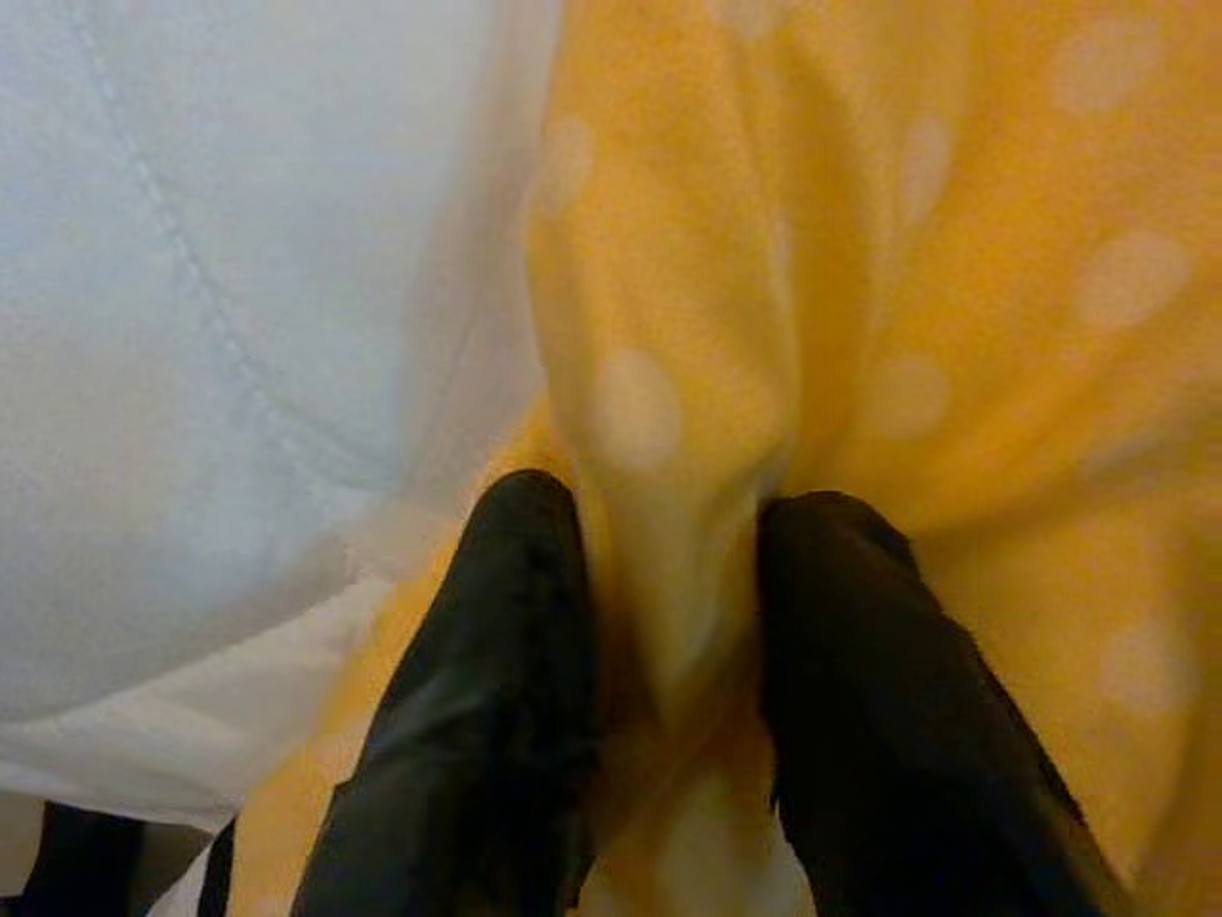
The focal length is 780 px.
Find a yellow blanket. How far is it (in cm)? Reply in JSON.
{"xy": [881, 249], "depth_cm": 7.7}
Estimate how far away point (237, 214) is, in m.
0.105
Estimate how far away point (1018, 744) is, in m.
0.060
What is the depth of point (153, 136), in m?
0.100
